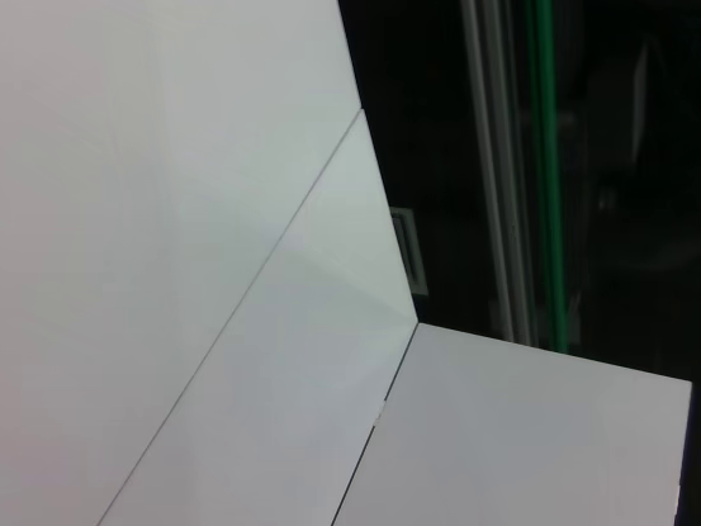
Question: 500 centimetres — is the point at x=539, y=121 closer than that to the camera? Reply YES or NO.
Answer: YES

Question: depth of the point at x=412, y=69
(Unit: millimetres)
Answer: 2206 millimetres

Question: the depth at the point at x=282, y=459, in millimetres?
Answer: 793 millimetres

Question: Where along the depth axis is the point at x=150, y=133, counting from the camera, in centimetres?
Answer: 56.4 centimetres

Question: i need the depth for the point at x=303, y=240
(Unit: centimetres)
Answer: 79.3 centimetres

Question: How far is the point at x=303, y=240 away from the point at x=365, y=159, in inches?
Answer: 6.6 inches

